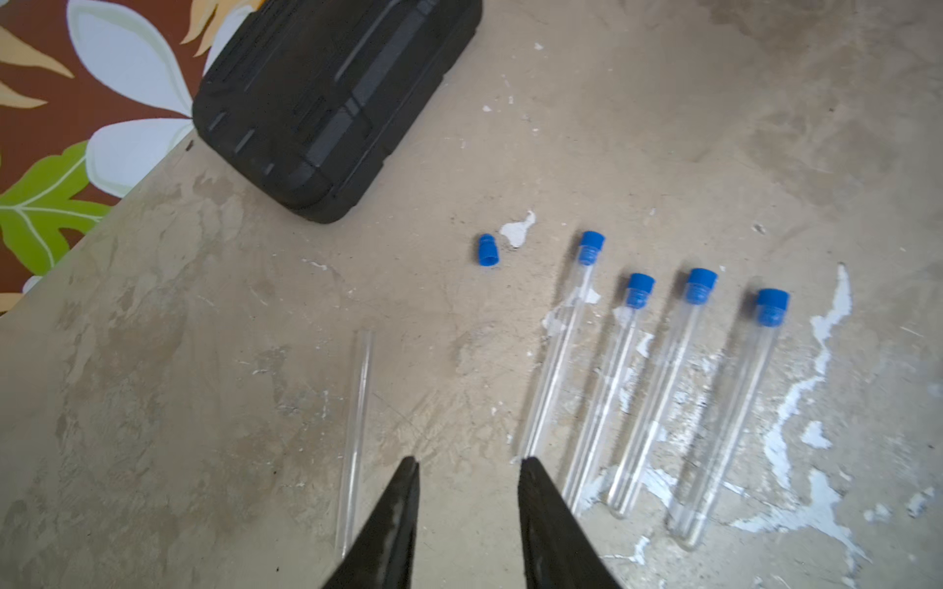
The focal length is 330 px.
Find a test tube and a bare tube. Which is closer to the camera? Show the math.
Test tube: pixel (689, 518), depth ≈ 20.6 cm
Bare tube: pixel (365, 336), depth ≈ 26.4 cm
Comparison: 20.6 < 26.4
Closer to the camera: test tube
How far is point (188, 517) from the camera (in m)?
0.26
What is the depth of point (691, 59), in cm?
27.0
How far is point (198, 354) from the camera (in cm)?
28.5
